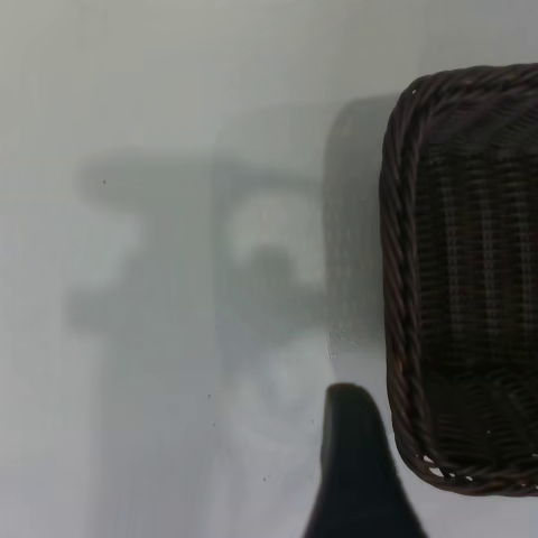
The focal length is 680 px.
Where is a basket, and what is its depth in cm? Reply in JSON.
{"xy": [484, 280], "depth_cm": 41.0}
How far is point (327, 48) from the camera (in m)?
0.41
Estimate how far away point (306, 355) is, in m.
0.42
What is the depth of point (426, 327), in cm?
41.0
